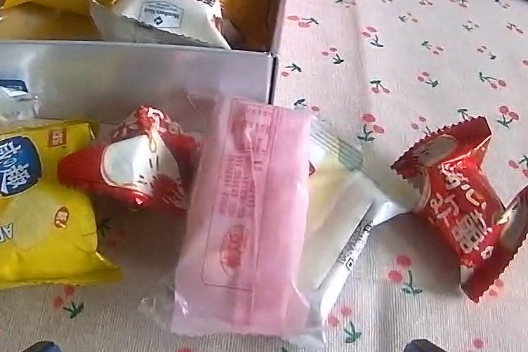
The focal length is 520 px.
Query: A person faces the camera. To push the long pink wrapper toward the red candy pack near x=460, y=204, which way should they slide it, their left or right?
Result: left
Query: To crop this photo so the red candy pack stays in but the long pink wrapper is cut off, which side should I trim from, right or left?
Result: left
